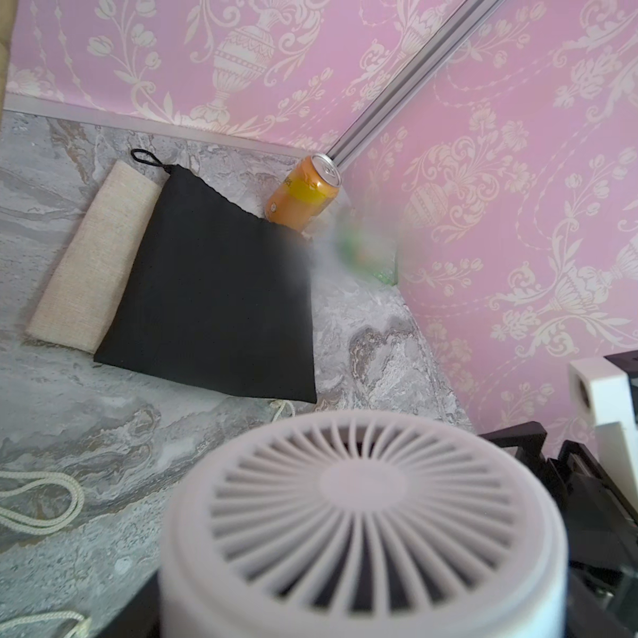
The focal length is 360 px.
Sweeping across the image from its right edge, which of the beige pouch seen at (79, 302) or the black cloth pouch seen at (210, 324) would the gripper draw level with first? the black cloth pouch
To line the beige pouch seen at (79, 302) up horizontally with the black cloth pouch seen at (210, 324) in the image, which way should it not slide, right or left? left
